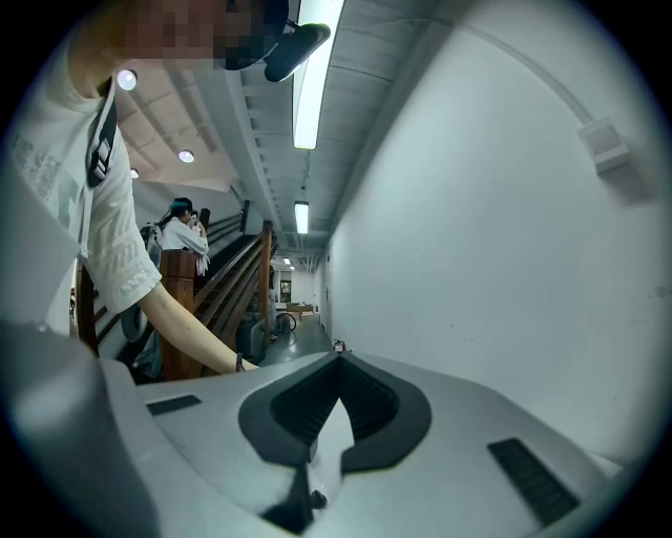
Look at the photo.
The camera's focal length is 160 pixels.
Query: What distance is the point at column 350, row 182 from the camera at?
Result: 1.853 m
Query: What distance is the point at column 395, row 209 from the camera at?
Result: 0.843 m
Query: What distance is the point at column 234, row 151 from the camera at?
Result: 1.117 m
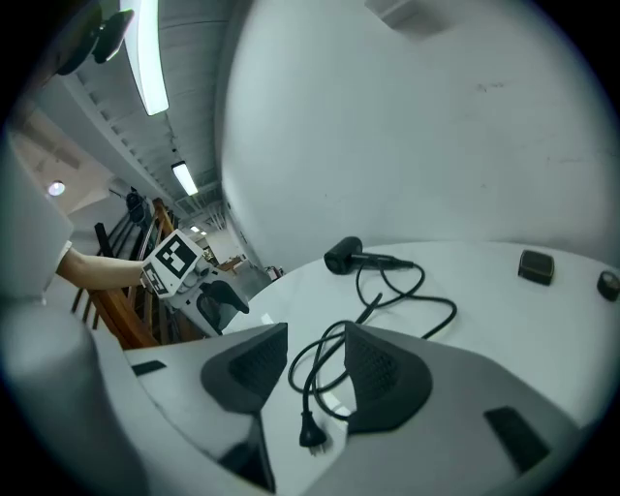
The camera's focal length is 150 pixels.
Query: What distance is the point at column 421, row 170 from the camera at?
Result: 0.273 m
Query: What distance is the point at column 322, row 288 from the camera at?
Result: 0.374 m
Query: What distance is the point at column 304, row 228 from the camera at?
Result: 0.853 m
